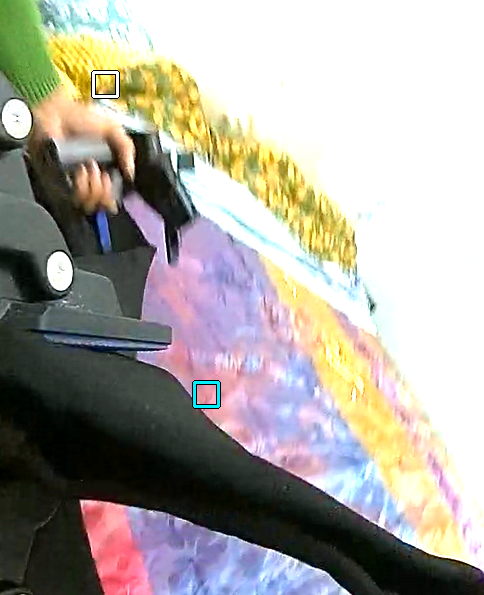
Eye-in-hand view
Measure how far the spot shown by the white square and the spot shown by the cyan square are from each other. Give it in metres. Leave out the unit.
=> 0.73
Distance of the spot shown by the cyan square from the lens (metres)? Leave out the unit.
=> 0.66
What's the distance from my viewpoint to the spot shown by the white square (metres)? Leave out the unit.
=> 0.99
